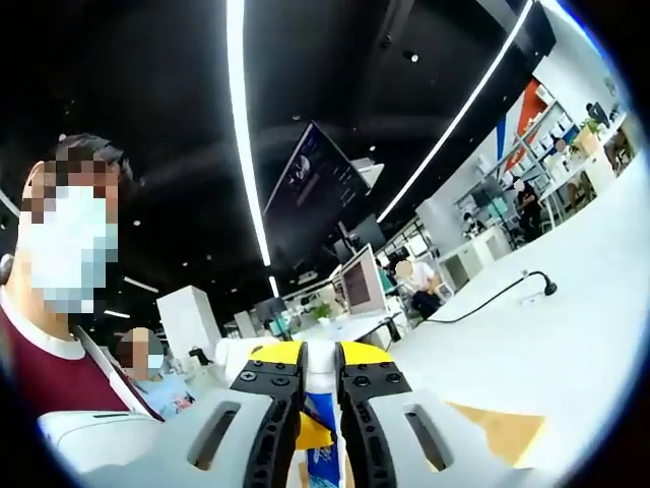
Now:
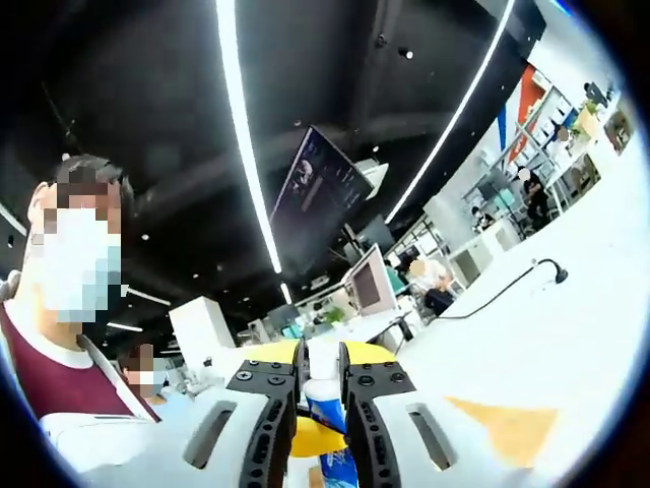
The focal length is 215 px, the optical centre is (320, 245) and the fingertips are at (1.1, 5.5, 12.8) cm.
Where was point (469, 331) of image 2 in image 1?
[456, 336]
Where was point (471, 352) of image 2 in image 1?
[455, 356]
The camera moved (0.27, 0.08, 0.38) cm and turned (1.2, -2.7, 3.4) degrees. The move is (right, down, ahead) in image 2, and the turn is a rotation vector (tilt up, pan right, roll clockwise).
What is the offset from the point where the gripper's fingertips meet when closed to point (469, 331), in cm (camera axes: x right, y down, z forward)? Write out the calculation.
In image 1: (456, 336)
Lens distortion: too large to triangulate
Depth ≈ 23.1 cm
Right of the camera ≈ 20.9 cm
Down from the camera ≈ 12.1 cm
From the fingertips = (right, down, depth) - fingertips = (20.9, 12.1, 23.1) - (1.1, 5.5, 12.8) = (19.8, 6.6, 10.3) cm
Between the fingers? no
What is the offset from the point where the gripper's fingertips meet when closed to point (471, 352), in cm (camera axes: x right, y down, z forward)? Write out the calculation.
In image 1: (455, 356)
Lens distortion: too large to triangulate
Depth ≈ 17.5 cm
Right of the camera ≈ 16.9 cm
Down from the camera ≈ 11.9 cm
From the fingertips = (right, down, depth) - fingertips = (16.9, 11.9, 17.5) - (1.1, 5.5, 12.8) = (15.8, 6.4, 4.7) cm
Between the fingers? no
